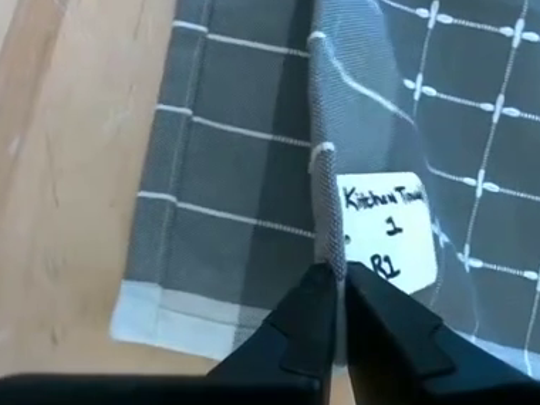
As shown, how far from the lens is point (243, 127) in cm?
17.0

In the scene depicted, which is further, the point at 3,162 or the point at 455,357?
the point at 3,162

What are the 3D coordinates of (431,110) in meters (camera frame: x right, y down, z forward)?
(0.064, -0.037, 0.182)

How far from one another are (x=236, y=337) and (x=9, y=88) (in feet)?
0.384

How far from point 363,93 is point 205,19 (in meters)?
0.065

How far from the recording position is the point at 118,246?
16.2 centimetres

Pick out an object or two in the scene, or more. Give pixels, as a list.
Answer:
- handwritten label [390,232]

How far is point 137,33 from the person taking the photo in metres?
0.169

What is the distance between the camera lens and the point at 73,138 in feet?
0.532

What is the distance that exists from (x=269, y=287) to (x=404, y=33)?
4.43 inches

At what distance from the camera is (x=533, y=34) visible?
0.188 m

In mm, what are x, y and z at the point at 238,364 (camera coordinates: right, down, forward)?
(-4, 22, 61)

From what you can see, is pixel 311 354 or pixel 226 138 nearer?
pixel 311 354

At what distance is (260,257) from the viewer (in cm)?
16.7

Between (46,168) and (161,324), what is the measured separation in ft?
0.220

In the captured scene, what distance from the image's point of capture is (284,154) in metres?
0.171

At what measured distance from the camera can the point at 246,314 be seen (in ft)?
0.542
